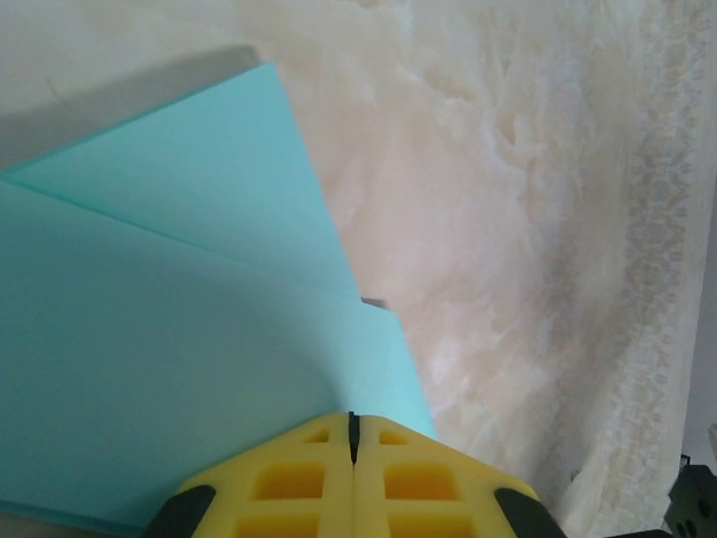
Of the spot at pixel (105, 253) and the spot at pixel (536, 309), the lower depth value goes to the spot at pixel (105, 253).
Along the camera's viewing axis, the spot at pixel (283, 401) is three inches out.
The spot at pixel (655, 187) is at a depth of twelve inches.
